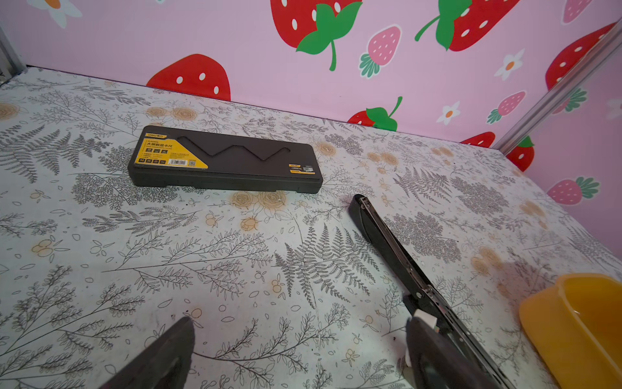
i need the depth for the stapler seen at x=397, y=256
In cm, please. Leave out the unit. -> 27.0
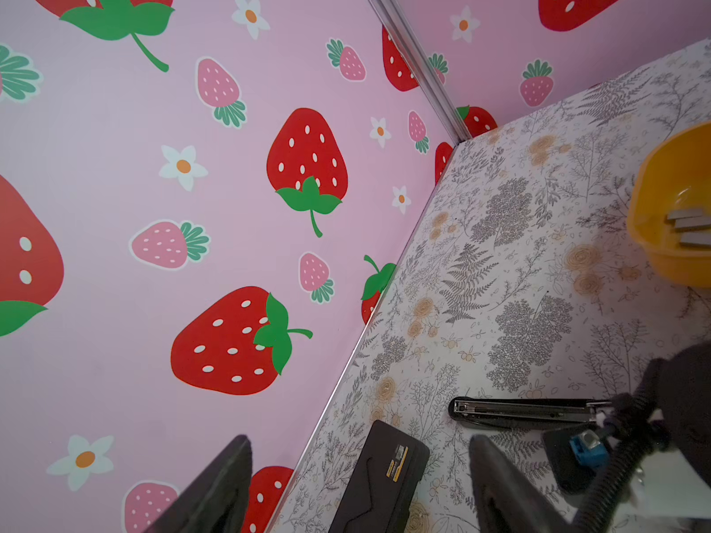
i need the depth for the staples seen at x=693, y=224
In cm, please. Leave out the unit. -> 30.4
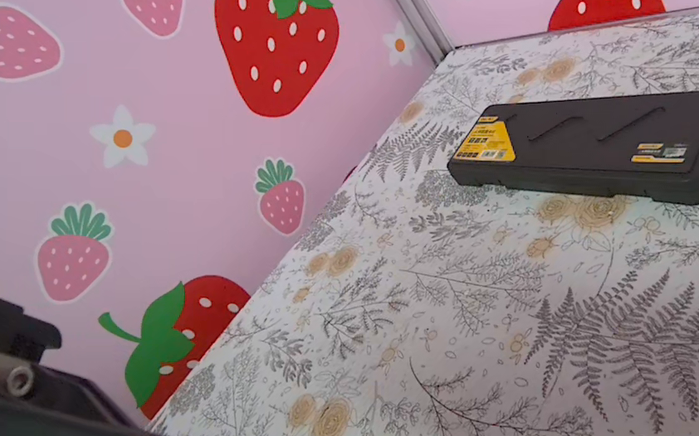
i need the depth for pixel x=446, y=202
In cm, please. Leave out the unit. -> 55.3
